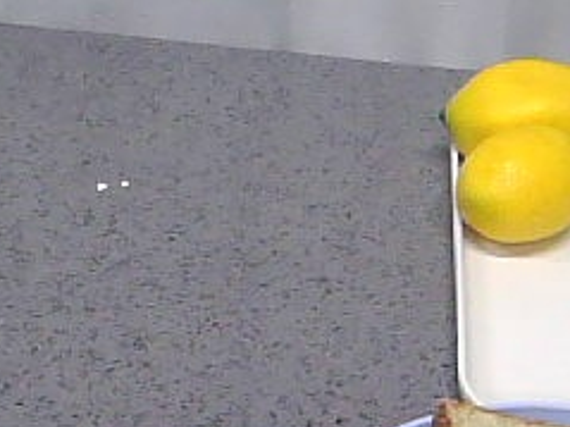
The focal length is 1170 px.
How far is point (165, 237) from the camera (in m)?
0.575
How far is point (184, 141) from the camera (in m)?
0.650
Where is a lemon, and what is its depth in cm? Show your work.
Position in the image: (521, 184)
Edges: (523, 127), (523, 242)
Span in the image = 242 - 127 = 115 px
True span ≈ 5.8 cm
Distance = focal length * true span / span in the image = 1170 * 5.8 / 115 = 59.0 cm
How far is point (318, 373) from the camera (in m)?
0.503
